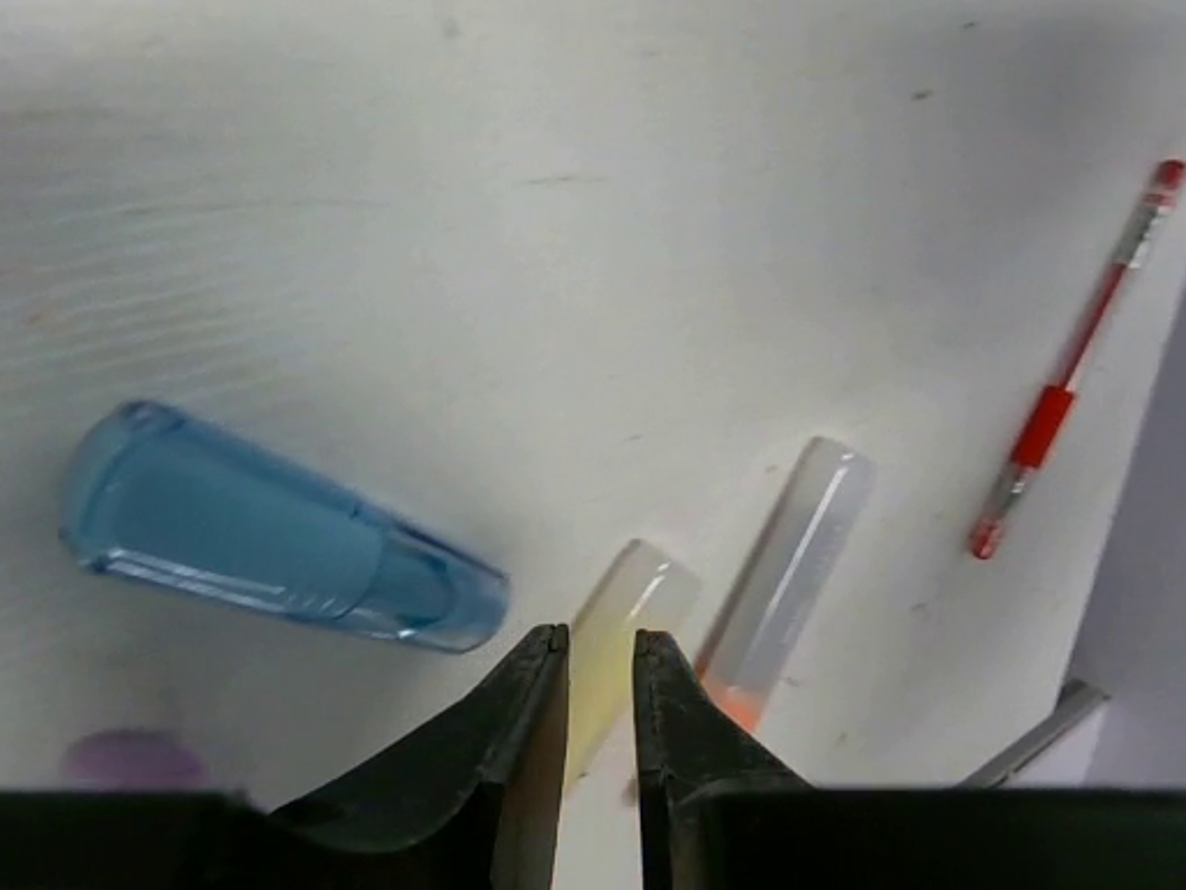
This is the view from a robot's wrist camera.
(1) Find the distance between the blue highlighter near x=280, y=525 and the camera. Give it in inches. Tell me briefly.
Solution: The distance between the lens and the blue highlighter near x=280, y=525 is 6.0 in.
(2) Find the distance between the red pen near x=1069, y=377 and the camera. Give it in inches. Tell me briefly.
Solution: The distance between the lens and the red pen near x=1069, y=377 is 12.7 in.
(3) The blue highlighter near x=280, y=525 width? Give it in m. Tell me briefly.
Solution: A gripper closing on the blue highlighter near x=280, y=525 needs an opening of about 0.026 m.
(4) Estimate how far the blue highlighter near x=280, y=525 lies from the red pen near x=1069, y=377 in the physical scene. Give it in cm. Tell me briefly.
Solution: Between the red pen near x=1069, y=377 and the blue highlighter near x=280, y=525, the distance is 28.0 cm.
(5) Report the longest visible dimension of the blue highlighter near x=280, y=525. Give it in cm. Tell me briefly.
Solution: At its longest, the blue highlighter near x=280, y=525 measures roughly 8.5 cm.
